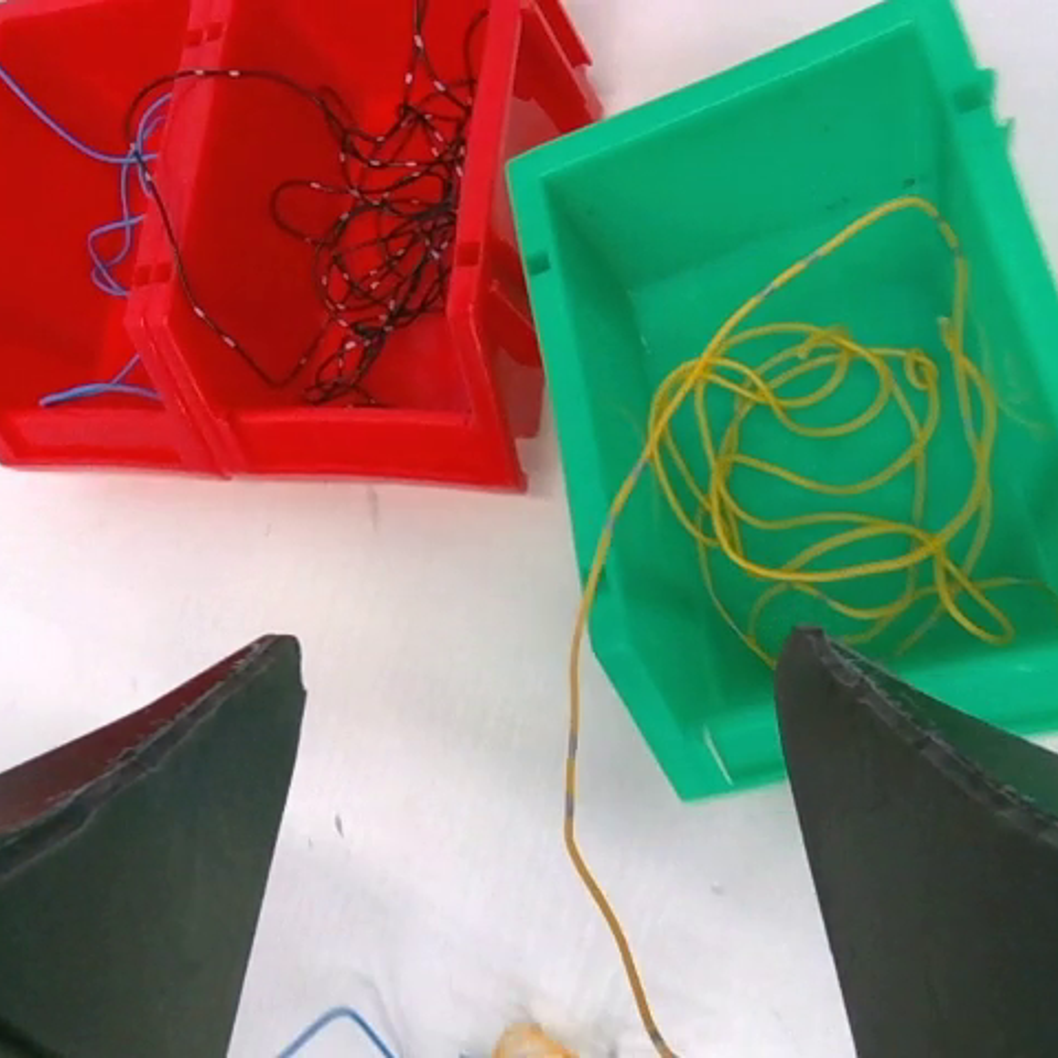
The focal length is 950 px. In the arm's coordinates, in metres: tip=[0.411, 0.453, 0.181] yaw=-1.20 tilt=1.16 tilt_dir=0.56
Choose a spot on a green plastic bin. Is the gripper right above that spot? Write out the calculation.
Green plastic bin: at (677, 199)
Where the gripper would land: (707, 688)
Gap right in the picture ≈ 0.000 m
Gap up in the picture ≈ 0.146 m
Picture right, in the arm's axes = (cos(yaw), sin(yaw)) = (cos(-1.20), sin(-1.20)) = (0.362, -0.932)
Picture up, in the arm's axes = (-sin(yaw), cos(yaw)) = (0.932, 0.362)
Move = gap right × picture right + gap up × picture up = 0.000 × (0.362, -0.932) + 0.146 × (0.932, 0.362) = (0.136, 0.053) m
Target = tip + move = (0.411, 0.453) + (0.136, 0.053) = (0.547, 0.506) m
Length of the move = √(0.136² + 0.053²) = 0.146 m
Lined up (within 0.02 m)? 0.146 ≥ 0.02, so no
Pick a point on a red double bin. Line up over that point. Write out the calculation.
Red double bin: at (34, 329)
Where the gripper would land: (707, 688)
Gap right in the picture ≈ -0.276 m
Gap up in the picture ≈ 0.156 m
Picture right, in the arm's axes = (cos(yaw), sin(yaw)) = (cos(-1.20), sin(-1.20)) = (0.362, -0.932)
Picture up, in the arm's axes = (-sin(yaw), cos(yaw)) = (0.932, 0.362)
Move = gap right × picture right + gap up × picture up = -0.276 × (0.362, -0.932) + 0.156 × (0.932, 0.362) = (0.045, 0.314) m
Target = tip + move = (0.411, 0.453) + (0.045, 0.314) = (0.456, 0.767) m
Length of the move = √(0.045² + 0.314²) = 0.317 m
Lined up before moving (within 0.02 m)? 0.317 ≥ 0.02, so no
